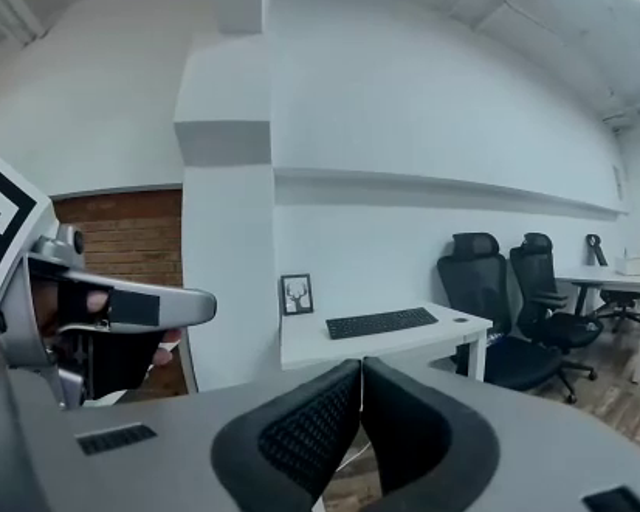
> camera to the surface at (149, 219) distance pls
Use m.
1.095 m
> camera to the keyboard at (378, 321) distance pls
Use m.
0.879 m
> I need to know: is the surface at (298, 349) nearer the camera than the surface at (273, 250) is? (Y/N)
Y
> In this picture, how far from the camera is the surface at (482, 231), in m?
1.419 m
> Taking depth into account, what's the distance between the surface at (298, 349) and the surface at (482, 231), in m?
1.489 m
